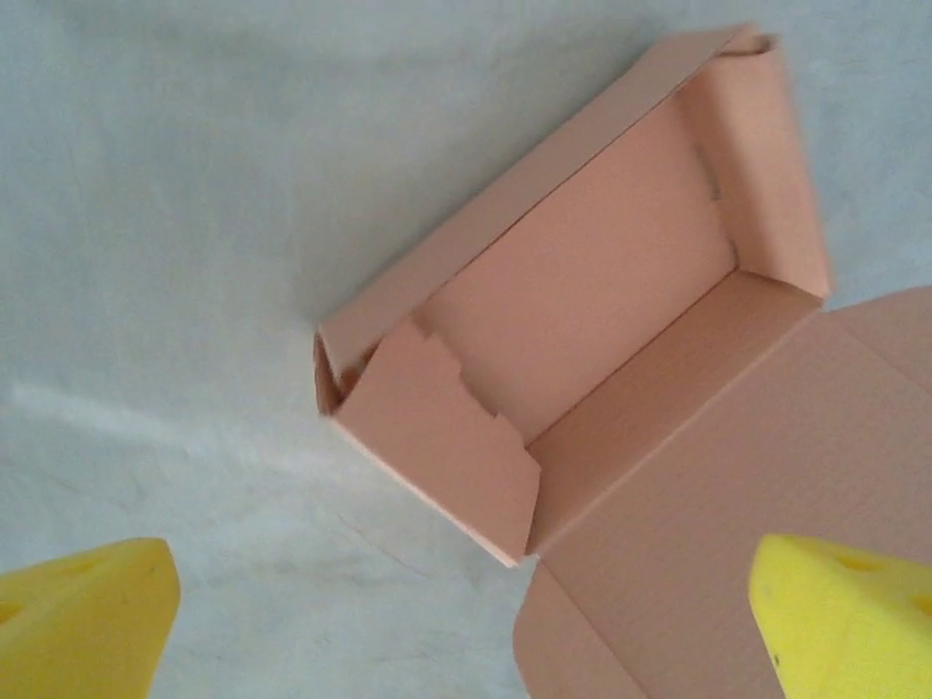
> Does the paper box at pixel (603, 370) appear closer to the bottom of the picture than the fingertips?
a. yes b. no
b
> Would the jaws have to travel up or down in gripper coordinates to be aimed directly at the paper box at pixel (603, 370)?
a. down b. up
a
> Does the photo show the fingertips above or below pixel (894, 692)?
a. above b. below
a
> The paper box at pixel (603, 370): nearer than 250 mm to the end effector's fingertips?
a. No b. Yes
b
